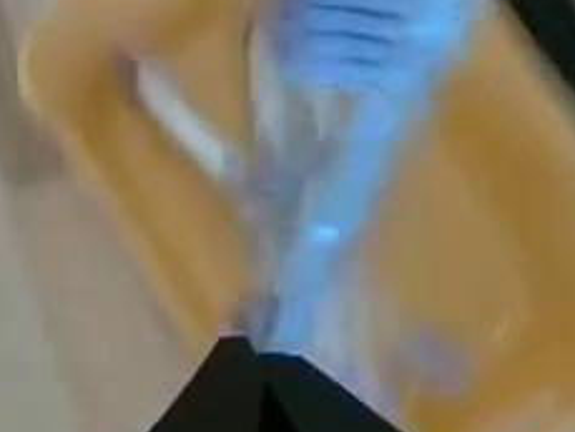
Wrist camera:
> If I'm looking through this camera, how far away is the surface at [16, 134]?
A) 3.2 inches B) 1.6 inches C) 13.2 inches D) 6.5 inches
C
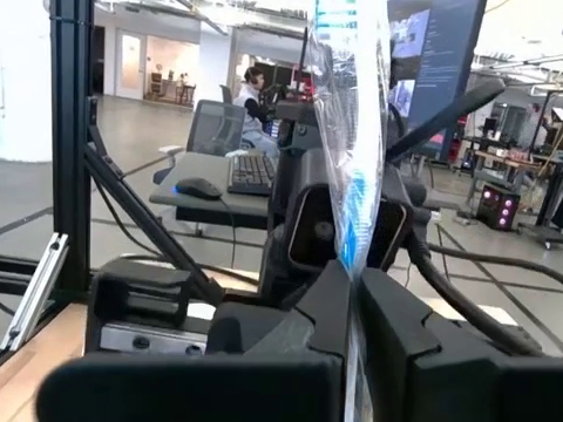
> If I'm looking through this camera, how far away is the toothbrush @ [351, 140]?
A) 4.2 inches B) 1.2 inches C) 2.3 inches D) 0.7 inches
A
